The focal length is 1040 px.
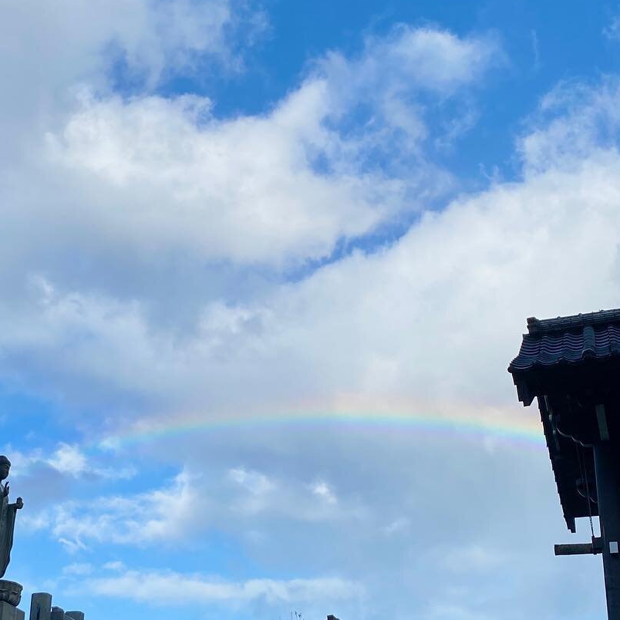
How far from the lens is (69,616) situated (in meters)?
20.1

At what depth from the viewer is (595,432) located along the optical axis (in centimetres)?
1117

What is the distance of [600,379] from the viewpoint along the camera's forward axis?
10.6 meters

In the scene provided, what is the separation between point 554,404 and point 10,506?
15.2m

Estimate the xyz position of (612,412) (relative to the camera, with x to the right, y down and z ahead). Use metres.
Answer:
(3.12, 1.06, 11.04)

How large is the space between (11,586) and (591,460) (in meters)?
13.3

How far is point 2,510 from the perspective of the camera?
884 inches

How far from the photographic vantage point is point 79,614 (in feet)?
66.7

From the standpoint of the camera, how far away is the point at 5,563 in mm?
21748

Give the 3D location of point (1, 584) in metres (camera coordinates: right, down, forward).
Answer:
(-6.42, 5.72, 21.14)

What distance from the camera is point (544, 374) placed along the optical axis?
33.9 ft

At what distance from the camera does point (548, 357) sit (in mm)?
10377

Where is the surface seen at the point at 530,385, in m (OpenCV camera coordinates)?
(2.17, 0.75, 10.46)

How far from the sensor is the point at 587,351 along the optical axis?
10.2m
